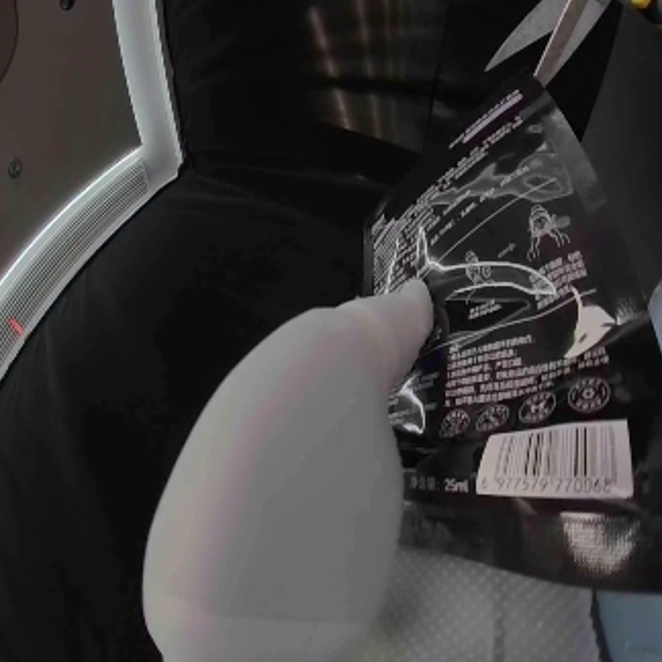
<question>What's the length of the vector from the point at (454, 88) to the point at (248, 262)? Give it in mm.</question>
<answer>Approx. 842 millimetres</answer>
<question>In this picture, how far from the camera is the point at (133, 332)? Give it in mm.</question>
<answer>Approx. 774 millimetres</answer>
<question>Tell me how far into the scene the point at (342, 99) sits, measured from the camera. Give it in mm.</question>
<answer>Approx. 910 millimetres</answer>
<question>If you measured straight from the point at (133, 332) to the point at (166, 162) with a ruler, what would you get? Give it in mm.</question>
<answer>Approx. 826 millimetres</answer>
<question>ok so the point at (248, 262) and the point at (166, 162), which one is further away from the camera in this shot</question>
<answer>The point at (166, 162)</answer>
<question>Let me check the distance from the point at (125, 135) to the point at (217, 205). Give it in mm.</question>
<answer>Approx. 528 millimetres</answer>
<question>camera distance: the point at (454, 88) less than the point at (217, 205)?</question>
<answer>Yep</answer>
